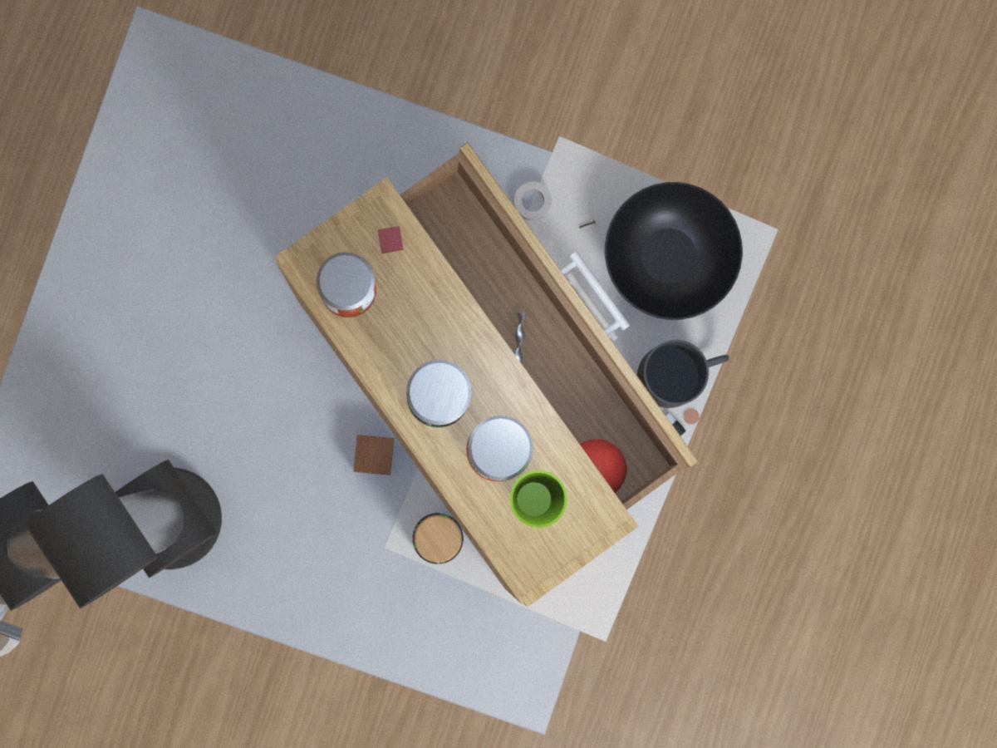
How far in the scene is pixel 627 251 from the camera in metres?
3.604

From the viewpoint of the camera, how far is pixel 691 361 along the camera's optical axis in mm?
3607

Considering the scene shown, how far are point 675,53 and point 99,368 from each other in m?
1.420

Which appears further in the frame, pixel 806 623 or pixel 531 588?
pixel 806 623

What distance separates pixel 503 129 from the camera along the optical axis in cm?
453.7

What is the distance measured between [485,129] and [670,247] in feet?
1.017

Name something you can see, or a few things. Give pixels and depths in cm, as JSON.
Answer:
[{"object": "cube", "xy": [373, 455], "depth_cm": 354.0}, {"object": "coin", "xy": [690, 416], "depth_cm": 360.5}]

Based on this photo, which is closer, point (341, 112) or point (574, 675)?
point (341, 112)

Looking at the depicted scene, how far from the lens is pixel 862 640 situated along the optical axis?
4.508 m

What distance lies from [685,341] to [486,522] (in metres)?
0.601

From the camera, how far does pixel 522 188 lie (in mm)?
3597

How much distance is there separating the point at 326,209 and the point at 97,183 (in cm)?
32.2

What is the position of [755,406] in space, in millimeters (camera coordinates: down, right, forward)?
(58, 454, 4524)

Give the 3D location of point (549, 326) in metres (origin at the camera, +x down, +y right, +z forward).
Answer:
(-0.059, 0.063, 3.165)

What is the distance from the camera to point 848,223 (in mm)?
4547

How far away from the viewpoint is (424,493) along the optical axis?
3589mm

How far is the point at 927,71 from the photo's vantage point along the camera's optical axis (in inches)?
179.76

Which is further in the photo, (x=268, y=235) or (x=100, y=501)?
(x=268, y=235)
